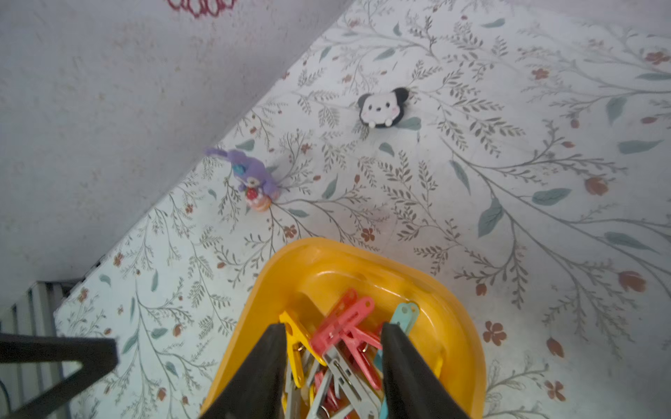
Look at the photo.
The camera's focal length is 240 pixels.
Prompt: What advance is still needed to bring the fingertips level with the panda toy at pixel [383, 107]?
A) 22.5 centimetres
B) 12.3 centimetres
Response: A

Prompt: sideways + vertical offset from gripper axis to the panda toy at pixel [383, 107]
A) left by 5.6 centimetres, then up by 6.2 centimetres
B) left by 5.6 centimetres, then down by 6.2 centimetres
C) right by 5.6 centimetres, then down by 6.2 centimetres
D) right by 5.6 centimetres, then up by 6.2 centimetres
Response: D

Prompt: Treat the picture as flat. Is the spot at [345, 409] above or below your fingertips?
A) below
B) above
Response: A

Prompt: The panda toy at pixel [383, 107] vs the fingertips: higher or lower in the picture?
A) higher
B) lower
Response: A

